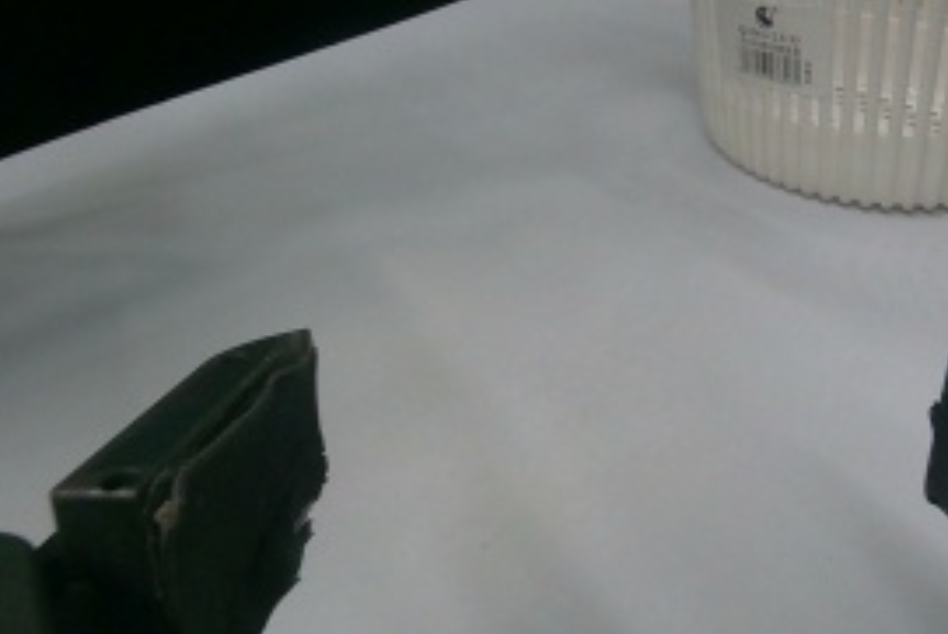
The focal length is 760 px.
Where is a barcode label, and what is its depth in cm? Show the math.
Pixel: (774, 36)
Opposite edges: (767, 80), (779, 4)
Size in the image = sqrt((779 - 767)^2 + (80 - 4)^2) = 77 px
Actual size: about 2.6 cm
Depth = focal length * actual size / size in the image = 760 * 2.6 / 77 = 25.7 cm
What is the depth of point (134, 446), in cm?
6.8
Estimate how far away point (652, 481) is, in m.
0.202
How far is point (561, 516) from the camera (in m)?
0.198
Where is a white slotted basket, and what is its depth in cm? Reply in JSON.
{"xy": [907, 33], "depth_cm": 23.3}
